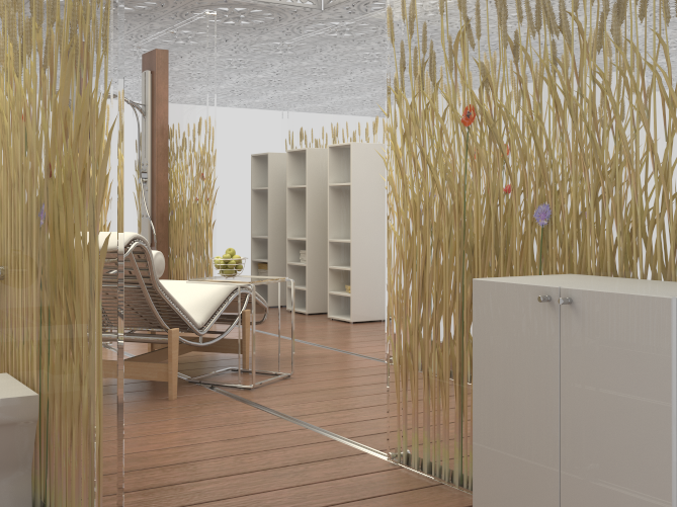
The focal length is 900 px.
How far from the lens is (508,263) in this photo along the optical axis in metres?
2.72

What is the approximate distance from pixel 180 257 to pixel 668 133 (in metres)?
6.17

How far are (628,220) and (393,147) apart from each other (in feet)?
3.44

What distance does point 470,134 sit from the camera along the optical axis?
2849 millimetres

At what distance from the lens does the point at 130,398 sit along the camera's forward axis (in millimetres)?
4342

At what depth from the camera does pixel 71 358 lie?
7.44 ft

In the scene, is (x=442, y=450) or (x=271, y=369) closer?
(x=442, y=450)

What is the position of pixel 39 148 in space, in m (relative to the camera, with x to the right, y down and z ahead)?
(-0.85, -0.30, 2.51)

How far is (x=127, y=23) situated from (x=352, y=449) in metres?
6.51

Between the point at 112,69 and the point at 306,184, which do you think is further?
the point at 306,184

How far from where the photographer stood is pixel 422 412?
3.09m

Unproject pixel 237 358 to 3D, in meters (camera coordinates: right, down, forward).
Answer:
(-0.63, 0.65, 5.56)

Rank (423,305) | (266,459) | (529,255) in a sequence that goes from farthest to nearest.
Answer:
(266,459) → (423,305) → (529,255)

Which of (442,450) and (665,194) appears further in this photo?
(442,450)

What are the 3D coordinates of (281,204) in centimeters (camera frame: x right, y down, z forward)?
(-54, -46, 853)

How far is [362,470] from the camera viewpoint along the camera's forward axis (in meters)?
3.18

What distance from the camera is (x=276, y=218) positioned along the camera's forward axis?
8.50 m

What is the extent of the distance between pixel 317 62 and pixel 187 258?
2207mm

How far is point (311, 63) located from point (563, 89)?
6.12 m

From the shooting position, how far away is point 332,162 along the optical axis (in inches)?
298

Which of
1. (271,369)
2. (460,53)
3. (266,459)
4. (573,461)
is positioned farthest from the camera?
(271,369)

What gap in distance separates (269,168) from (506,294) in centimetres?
639

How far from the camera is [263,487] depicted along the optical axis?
117 inches
